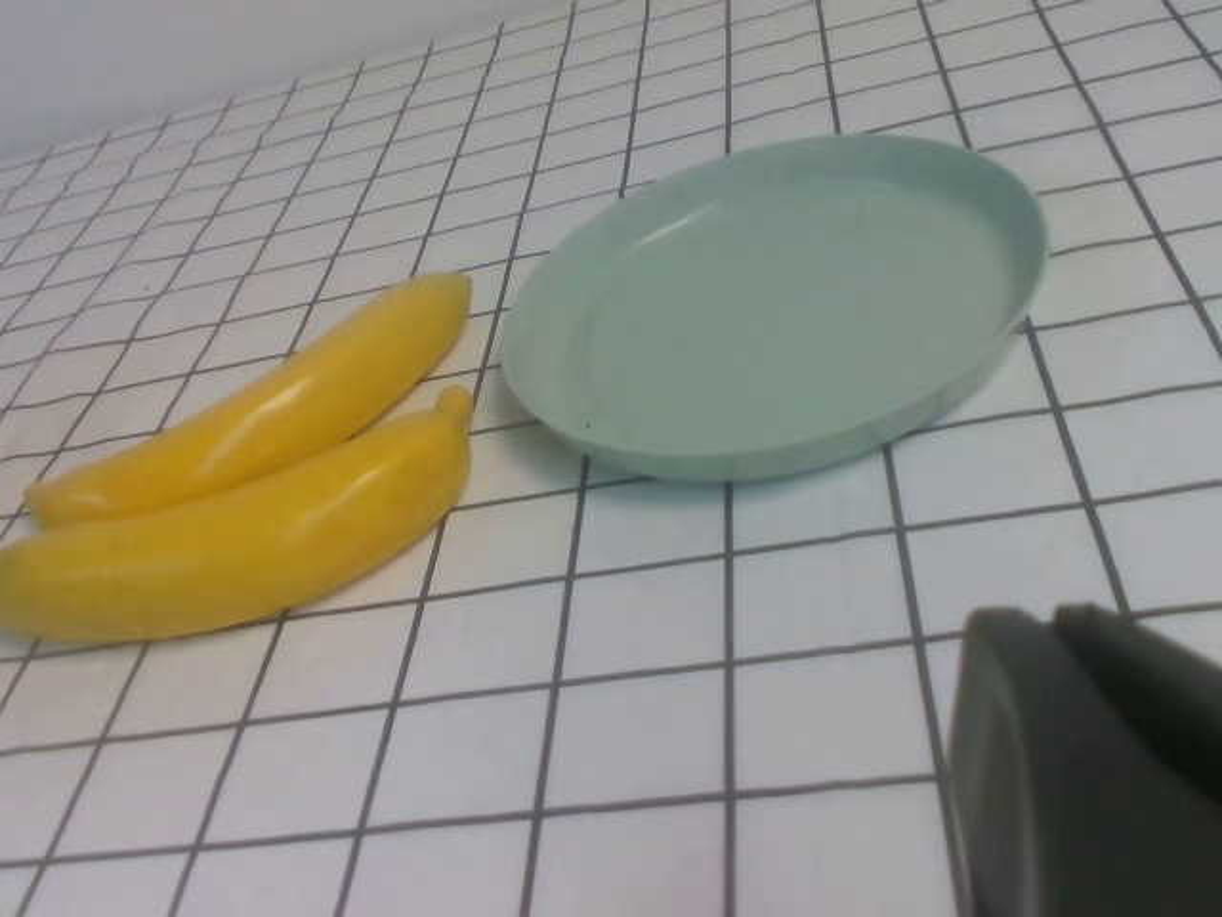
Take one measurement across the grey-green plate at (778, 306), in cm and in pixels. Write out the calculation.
True size ≈ 18.2 cm
Edges: (517, 397), (1043, 222)
Apparent size = √((1043 − 517)² + (397 − 222)²) = 554 px
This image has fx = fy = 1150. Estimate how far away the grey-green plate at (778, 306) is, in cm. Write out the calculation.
Depth = focal length × true size / apparent size = 1150 × 18.2 / 554 = 37.8 cm
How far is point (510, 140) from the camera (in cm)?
59.0
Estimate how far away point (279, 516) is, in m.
0.359
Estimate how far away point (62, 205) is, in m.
0.715
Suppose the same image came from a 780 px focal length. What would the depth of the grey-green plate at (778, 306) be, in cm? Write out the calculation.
Depth = focal length × true size / apparent size = 780 × 18.2 / 554 = 25.6 cm
